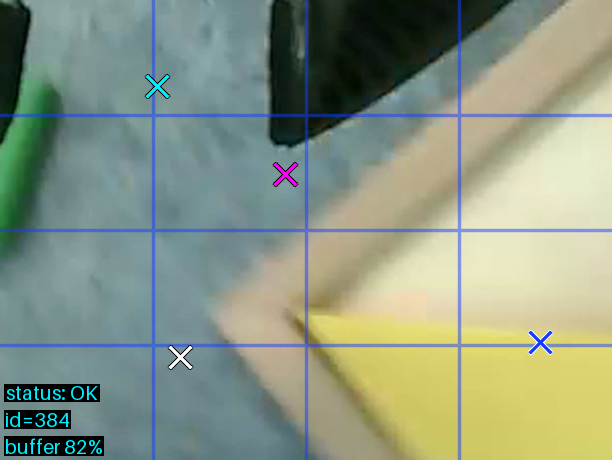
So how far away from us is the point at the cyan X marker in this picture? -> 181 mm
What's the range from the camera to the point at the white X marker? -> 170 mm
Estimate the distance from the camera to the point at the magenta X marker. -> 174 mm
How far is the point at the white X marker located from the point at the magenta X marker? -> 40 mm
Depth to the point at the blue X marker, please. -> 151 mm
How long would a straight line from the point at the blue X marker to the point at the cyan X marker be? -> 87 mm
